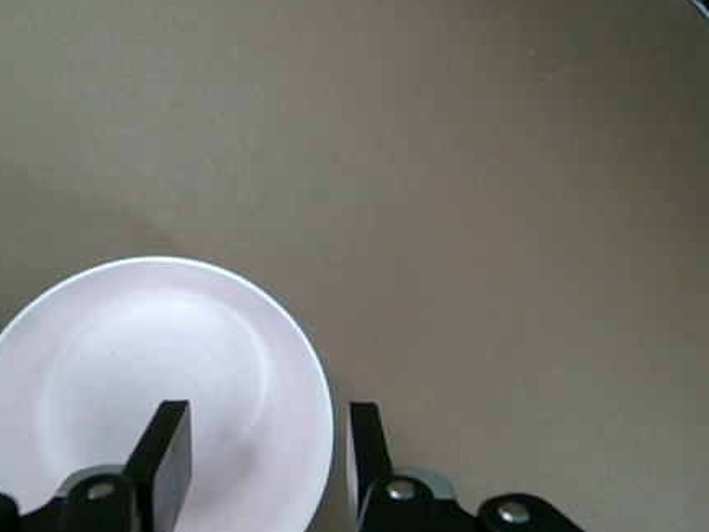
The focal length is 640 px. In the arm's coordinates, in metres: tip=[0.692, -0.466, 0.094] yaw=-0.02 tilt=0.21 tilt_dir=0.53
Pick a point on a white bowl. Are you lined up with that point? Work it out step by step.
White bowl: pixel (136, 333)
Where the gripper would land: (243, 361)
Error right in the image: about -0.041 m
Error up in the image: about 0.012 m
Image right, in the arm's axes = (cos(yaw), sin(yaw)) = (cos(-0.02), sin(-0.02)) = (1.000, -0.020)
Image up, in the arm's axes = (-sin(yaw), cos(yaw)) = (0.020, 1.000)
Move = error right * image right + error up * image up = -0.041 * (1.000, -0.020) + 0.012 * (0.020, 1.000) = (-0.041, 0.013) m
Goal = tip + move = (0.692, -0.466) + (-0.041, 0.013) = (0.651, -0.453) m
Distance to move = sqrt((-0.041)^2 + 0.013^2) = 0.043 m
Lined up (within 0.02 m)? 0.043 >= 0.02, so no
